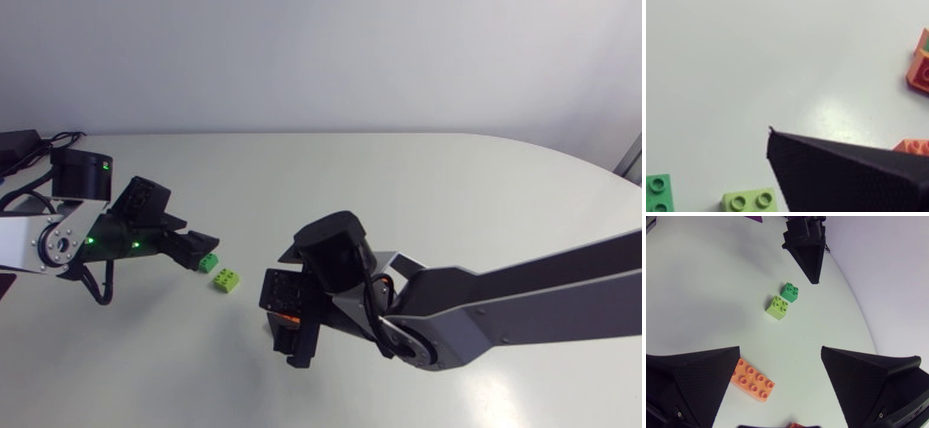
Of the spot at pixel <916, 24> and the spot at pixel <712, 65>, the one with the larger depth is the spot at pixel <916, 24>.
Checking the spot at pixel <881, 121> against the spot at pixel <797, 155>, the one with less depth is the spot at pixel <797, 155>.
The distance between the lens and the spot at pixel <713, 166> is 0.20 meters.
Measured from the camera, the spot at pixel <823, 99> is 0.26 meters away.
